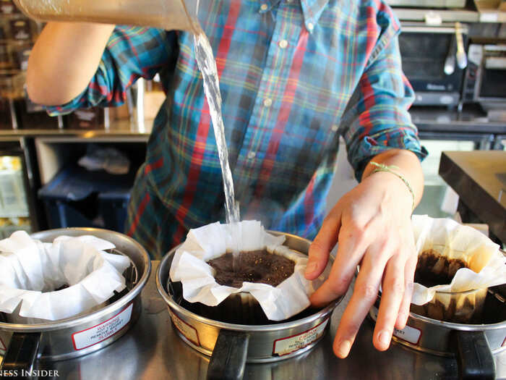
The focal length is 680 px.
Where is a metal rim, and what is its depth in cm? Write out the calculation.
Position in the image: (238, 326)
Edges: (159, 292), (331, 312)
Size in pixels = sqrt((331 - 159)**2 + (312 - 292)**2) = 173 px
Real size ~ 17.0 cm
Distance = focal length * real size / size in pixels = 680 * 17.0 / 173 = 66.8 cm
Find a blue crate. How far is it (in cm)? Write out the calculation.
Position in the image: (87, 199)
Edges: (40, 199), (129, 197)
Size in pixels = sqrt((129 - 40)**2 + (199 - 197)**2) = 89 px
Real size ~ 25.2 cm
Distance = focal length * real size / size in pixels = 680 * 25.2 / 89 = 192.5 cm
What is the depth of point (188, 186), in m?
1.050
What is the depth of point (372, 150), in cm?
94.7
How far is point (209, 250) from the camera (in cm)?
79.3
